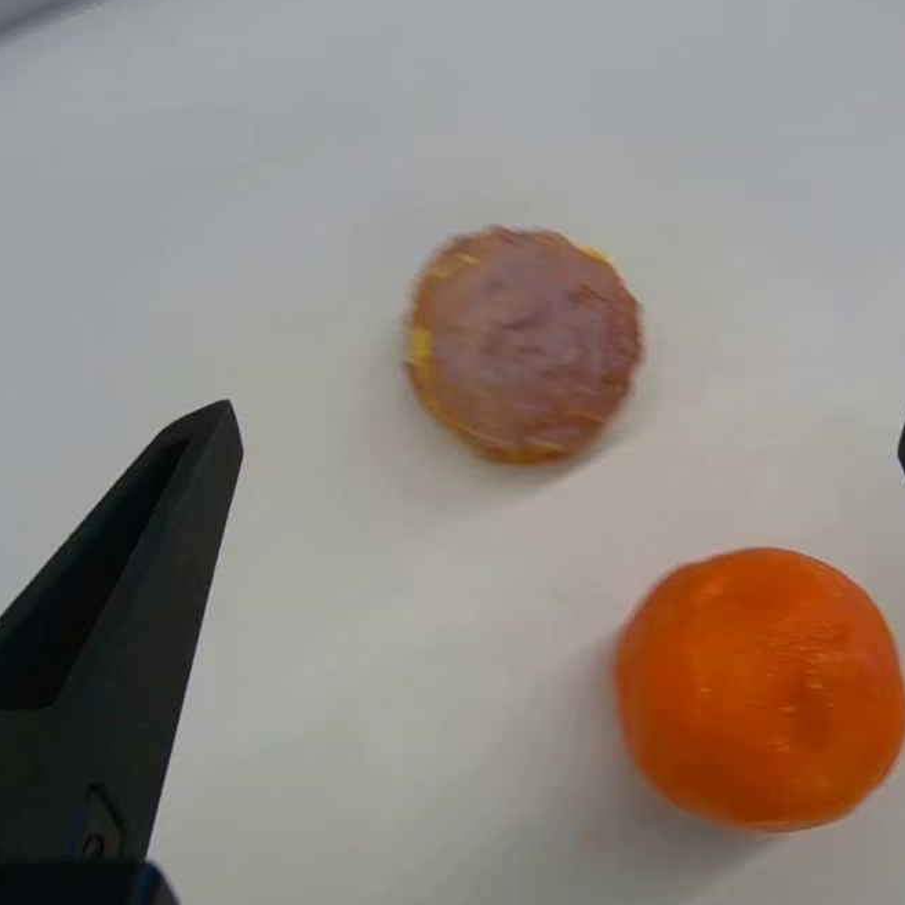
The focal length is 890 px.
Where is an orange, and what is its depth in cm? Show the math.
Position in the image: (756, 664)
Edges: (729, 554), (790, 830)
Apparent size = √((790 − 729)² + (830 − 554)²) = 283 px
Real size ≈ 6.8 cm
Depth = focal length × real size ÷ apparent size = 890 × 6.8 ÷ 283 = 21.4 cm
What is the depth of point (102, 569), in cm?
9.2
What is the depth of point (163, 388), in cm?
31.1
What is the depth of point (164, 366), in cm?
31.4
